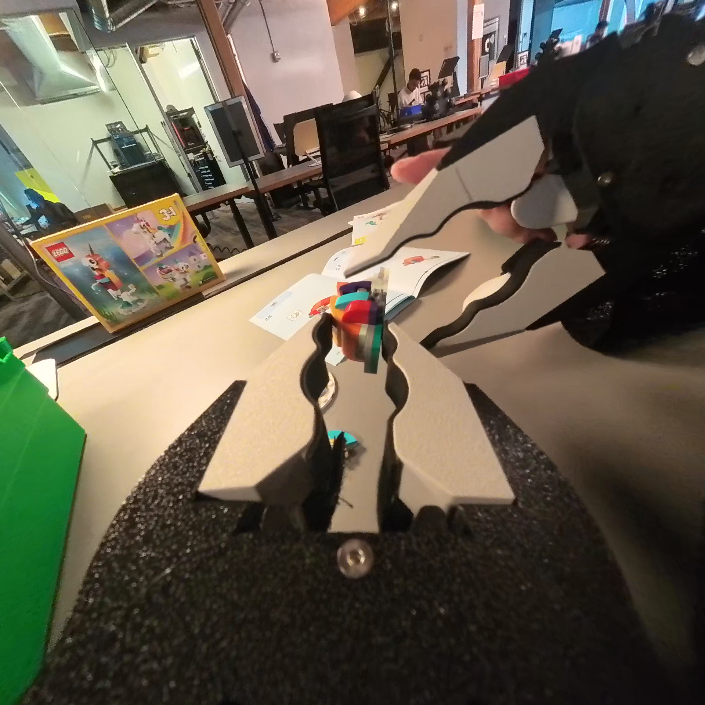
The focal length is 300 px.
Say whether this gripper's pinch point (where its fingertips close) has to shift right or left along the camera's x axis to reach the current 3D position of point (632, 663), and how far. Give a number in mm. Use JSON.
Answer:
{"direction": "right", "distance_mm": 40}

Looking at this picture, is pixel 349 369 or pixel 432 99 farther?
pixel 432 99

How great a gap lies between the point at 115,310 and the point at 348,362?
399 mm

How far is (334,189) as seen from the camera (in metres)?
2.068

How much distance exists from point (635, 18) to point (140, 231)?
23.210ft

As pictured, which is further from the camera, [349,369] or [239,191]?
[239,191]

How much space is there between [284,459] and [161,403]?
0.282 metres

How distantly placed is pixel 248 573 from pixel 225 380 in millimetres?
272

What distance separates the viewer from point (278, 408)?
0.084 m

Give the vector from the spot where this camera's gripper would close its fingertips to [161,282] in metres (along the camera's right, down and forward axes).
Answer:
(-0.303, -0.095, 0.315)

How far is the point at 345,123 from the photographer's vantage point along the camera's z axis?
185.9cm

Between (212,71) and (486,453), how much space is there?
22.681 feet

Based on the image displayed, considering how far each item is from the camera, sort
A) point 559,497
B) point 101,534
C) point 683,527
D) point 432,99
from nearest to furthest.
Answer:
point 559,497, point 683,527, point 101,534, point 432,99

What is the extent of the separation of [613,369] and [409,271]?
0.216 metres

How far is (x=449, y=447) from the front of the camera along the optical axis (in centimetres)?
7.3

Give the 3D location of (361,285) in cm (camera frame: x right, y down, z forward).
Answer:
(0.4, -3.4, 15.0)

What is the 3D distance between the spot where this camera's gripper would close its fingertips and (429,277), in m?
0.243

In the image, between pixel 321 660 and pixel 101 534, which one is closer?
pixel 321 660

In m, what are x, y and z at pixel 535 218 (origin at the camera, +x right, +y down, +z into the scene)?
(0.097, -0.071, 0.157)

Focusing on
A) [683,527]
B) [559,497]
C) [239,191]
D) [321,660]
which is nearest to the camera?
[321,660]

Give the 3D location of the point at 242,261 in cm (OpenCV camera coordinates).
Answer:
(-21.9, -18.0, 58.9)

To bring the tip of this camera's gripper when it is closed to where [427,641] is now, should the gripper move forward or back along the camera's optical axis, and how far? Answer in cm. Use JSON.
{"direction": "back", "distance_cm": 11.1}

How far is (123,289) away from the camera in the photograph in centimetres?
44.1

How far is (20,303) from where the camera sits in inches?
151.31

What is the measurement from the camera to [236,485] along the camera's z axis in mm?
65

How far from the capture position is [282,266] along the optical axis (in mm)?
515

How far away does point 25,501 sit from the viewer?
177mm
